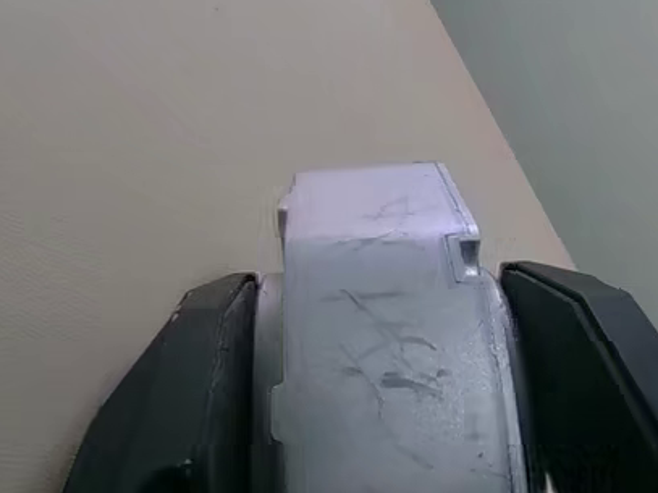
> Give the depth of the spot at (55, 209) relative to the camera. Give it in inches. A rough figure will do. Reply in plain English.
4 in from the camera.
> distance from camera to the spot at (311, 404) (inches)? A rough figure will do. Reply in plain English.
It's roughly 3 in from the lens.
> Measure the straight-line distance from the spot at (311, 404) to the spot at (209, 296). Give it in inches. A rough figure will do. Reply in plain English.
Just about 1 in.
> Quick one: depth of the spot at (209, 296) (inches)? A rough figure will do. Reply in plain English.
I'd estimate 4 in.
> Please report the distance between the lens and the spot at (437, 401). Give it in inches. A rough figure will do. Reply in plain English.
It's roughly 3 in from the lens.
